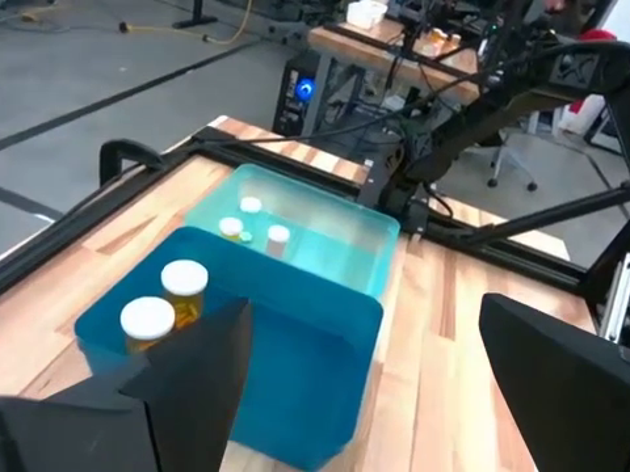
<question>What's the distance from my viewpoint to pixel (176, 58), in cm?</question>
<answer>384.4</answer>
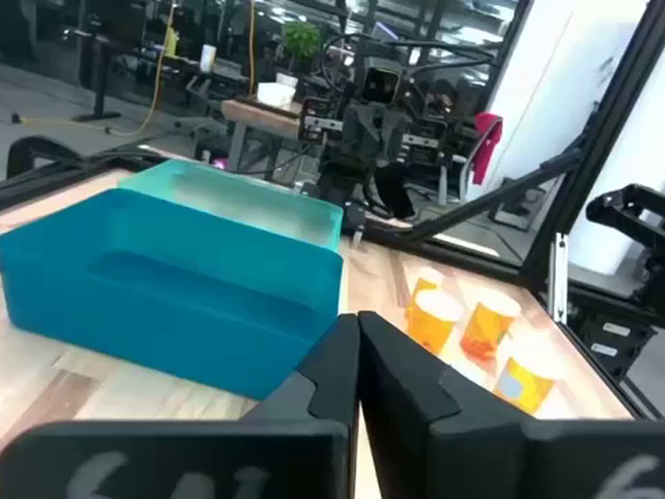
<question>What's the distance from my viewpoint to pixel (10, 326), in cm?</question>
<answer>32.7</answer>
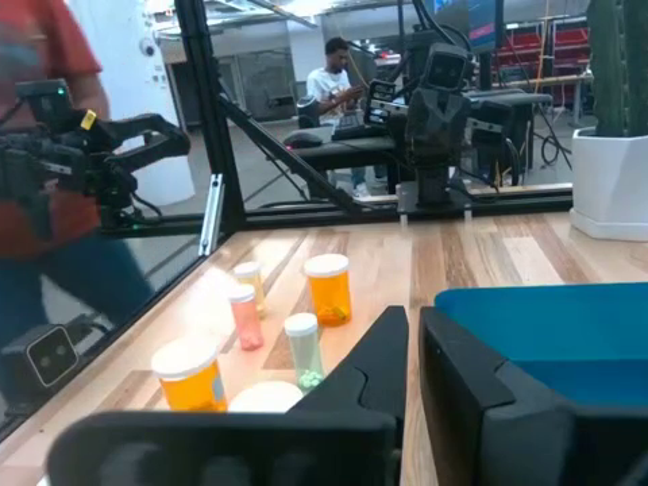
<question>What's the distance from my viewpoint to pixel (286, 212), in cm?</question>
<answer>74.0</answer>
